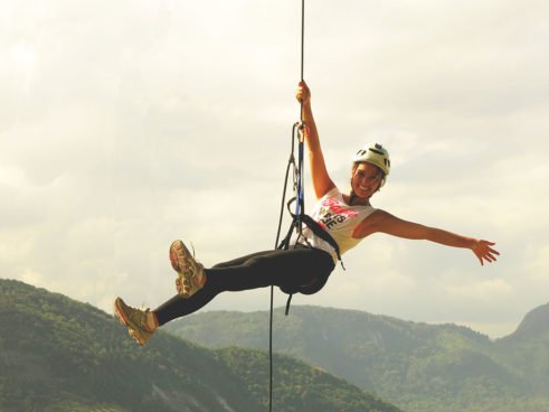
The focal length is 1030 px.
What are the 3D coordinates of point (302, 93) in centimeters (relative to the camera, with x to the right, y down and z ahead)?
(21, -84, 773)

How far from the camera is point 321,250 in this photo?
7250 mm

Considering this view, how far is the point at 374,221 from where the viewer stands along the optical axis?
7.31 meters

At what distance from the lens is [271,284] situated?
7.04m

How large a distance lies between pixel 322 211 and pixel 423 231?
2.47 feet

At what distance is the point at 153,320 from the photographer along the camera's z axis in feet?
21.6

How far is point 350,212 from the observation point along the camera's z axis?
24.1ft

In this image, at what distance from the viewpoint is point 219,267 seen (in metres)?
6.70

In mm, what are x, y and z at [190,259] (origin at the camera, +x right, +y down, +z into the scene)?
(-523, 331, 6437)

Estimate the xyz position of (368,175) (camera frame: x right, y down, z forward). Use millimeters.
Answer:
(671, -219, 7364)

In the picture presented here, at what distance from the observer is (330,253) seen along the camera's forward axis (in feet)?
24.0

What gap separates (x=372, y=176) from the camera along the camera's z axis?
24.2 feet

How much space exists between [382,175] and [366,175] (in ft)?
0.41

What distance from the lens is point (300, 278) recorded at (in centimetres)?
712
